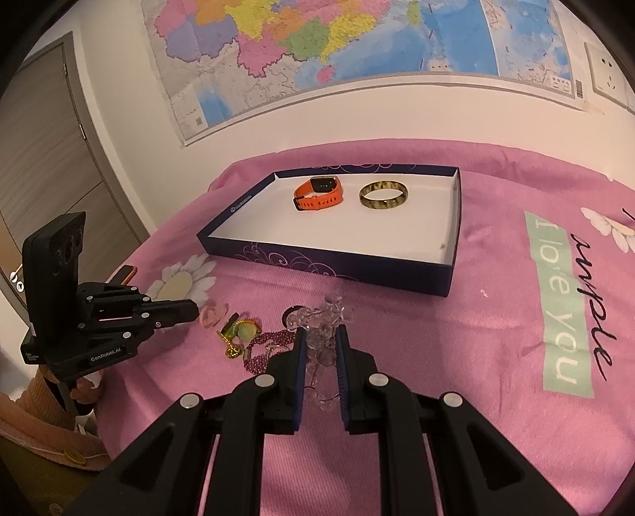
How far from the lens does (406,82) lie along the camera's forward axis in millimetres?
265

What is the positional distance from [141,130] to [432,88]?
0.972m

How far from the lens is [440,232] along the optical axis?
0.217m

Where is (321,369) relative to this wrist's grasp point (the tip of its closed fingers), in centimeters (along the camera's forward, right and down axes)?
(0.3, 0.0, 1.8)

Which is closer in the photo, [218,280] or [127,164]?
[218,280]

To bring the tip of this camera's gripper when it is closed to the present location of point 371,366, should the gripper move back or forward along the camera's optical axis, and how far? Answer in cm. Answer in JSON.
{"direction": "back", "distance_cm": 3.9}

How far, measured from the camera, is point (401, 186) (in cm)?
28.4

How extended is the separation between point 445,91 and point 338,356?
38.2cm

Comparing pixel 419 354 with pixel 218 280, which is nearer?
pixel 419 354

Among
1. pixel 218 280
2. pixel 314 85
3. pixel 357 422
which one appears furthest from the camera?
pixel 314 85

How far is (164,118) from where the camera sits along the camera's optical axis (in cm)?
53.6

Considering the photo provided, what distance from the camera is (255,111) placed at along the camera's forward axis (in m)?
0.419

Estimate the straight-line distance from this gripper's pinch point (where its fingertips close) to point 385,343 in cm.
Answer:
5.1

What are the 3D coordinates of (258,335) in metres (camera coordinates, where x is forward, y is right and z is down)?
(0.186, -0.048, 0.049)

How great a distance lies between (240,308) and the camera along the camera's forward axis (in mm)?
216

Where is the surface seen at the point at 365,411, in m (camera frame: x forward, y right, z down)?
(0.069, 0.015, 0.044)

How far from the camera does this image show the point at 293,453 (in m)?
0.114

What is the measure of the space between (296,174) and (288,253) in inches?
8.49

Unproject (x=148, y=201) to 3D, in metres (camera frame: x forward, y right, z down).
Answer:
(1.007, -0.897, -0.388)

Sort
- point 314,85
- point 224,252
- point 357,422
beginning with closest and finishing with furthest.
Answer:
point 357,422, point 224,252, point 314,85

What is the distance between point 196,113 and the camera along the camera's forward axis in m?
0.482

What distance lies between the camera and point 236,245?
10.03 inches

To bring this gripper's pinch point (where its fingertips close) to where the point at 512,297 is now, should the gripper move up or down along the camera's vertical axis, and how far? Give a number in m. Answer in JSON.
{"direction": "up", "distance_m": 0.020}

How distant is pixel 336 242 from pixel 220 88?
48.6 cm

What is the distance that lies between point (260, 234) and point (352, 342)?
0.198 meters

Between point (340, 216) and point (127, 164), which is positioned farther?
point (127, 164)

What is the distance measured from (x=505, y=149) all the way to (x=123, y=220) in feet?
5.090
